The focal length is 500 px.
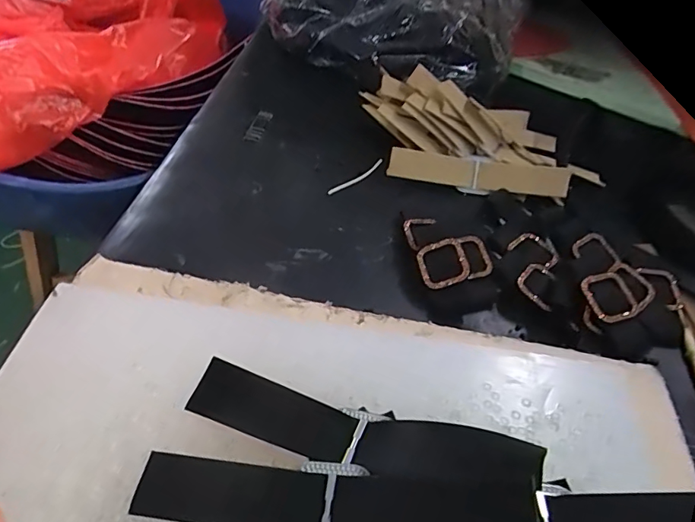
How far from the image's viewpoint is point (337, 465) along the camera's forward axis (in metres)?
0.165

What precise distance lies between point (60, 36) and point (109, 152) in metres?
0.104

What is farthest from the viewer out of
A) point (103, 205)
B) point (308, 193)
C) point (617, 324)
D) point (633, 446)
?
point (103, 205)

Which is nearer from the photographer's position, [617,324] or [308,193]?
[617,324]

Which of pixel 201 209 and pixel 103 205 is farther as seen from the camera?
pixel 103 205

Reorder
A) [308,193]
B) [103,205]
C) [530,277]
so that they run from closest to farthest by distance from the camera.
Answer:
[530,277] < [308,193] < [103,205]

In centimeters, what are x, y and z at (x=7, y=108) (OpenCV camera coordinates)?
(-27.4, -12.3, 40.0)

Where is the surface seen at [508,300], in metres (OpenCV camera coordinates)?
(0.098, 0.024, 0.302)

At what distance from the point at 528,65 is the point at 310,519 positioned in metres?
0.525

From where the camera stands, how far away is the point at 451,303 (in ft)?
0.970

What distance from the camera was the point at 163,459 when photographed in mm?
169

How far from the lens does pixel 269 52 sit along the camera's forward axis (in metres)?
0.501

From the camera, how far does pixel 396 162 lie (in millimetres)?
366

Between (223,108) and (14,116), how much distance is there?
166mm

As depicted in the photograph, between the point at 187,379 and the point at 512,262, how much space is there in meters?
0.211

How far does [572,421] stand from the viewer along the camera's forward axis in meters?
0.204

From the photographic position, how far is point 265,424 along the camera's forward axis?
0.587 ft

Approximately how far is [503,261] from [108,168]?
39.4 centimetres

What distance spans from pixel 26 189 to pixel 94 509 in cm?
33.2

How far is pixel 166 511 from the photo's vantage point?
0.519 feet

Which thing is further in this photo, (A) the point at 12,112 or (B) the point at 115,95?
(B) the point at 115,95

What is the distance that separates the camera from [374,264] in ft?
1.038

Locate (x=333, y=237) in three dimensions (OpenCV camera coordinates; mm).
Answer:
(-9, -16, 325)
